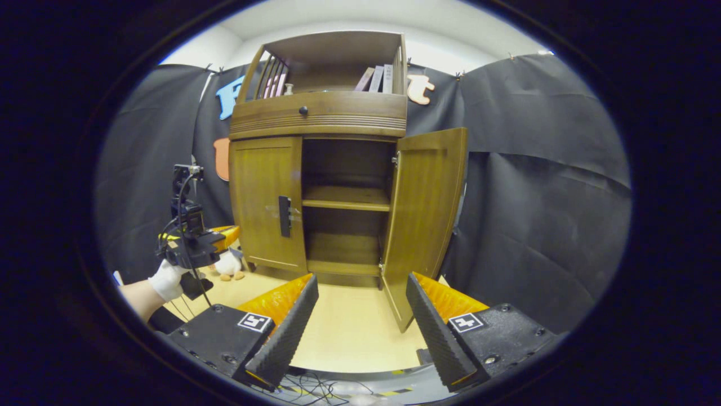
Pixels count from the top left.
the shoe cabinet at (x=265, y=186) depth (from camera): 44 cm
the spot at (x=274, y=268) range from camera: 55 cm
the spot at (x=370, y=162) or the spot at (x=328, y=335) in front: The spot at (x=328, y=335)
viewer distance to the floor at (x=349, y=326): 36 cm
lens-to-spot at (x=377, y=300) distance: 48 cm
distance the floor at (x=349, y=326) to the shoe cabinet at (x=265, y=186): 48 cm
